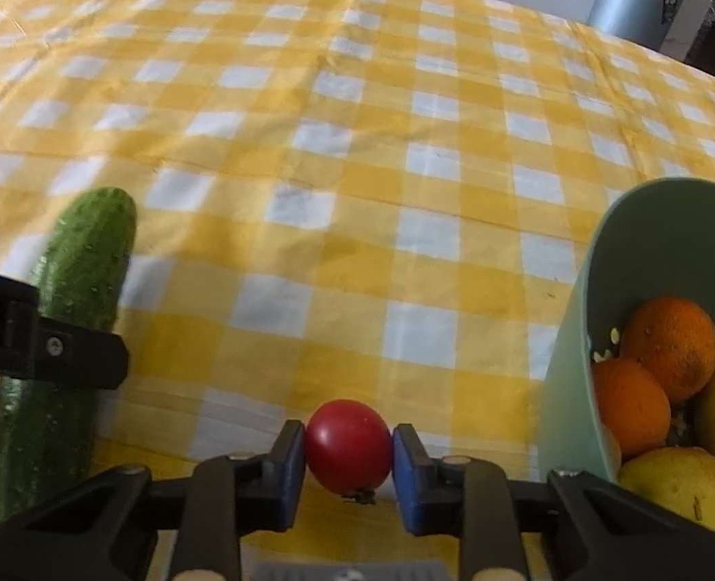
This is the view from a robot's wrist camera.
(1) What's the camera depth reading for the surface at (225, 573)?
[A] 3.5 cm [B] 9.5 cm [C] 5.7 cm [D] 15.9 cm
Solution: C
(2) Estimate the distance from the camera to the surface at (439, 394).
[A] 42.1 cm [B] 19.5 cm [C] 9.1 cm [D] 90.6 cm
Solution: B
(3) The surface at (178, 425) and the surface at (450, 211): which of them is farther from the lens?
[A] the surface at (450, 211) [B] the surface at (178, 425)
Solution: A
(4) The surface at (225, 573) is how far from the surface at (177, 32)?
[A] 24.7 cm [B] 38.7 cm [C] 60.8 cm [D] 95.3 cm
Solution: B
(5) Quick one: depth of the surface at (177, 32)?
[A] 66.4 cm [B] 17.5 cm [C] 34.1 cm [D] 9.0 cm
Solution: C
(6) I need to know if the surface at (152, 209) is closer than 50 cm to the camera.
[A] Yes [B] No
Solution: A
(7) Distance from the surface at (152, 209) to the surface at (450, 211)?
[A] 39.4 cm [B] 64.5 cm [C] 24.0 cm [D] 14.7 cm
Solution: D
